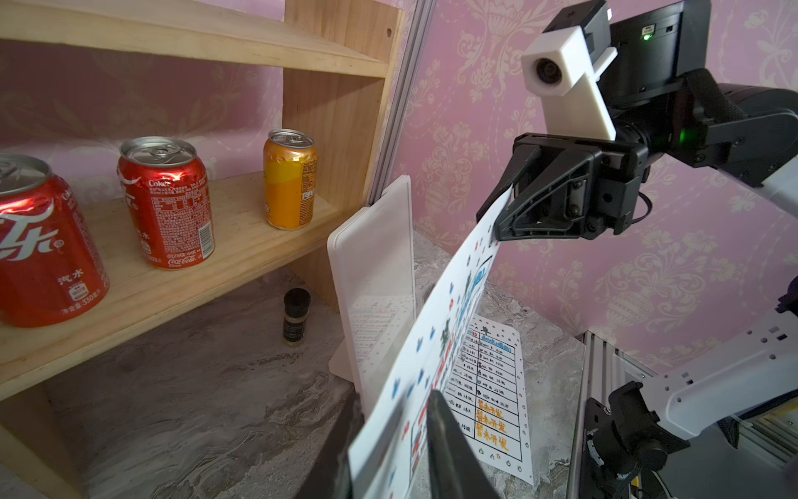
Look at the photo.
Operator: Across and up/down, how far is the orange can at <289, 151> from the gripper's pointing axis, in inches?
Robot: left by 4.9 and up by 1.2
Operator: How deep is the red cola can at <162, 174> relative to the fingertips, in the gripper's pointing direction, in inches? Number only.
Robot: 6.9
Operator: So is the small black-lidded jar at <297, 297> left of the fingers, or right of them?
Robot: left
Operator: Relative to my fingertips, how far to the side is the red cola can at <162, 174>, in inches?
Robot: left by 7.8
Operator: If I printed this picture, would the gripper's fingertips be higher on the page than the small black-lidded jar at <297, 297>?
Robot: no
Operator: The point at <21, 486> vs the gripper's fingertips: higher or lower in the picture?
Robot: lower
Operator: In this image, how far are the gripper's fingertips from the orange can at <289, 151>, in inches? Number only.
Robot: 12.1
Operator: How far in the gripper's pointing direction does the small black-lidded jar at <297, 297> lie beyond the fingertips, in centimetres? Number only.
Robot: 30.8
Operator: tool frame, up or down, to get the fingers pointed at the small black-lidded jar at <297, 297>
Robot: down
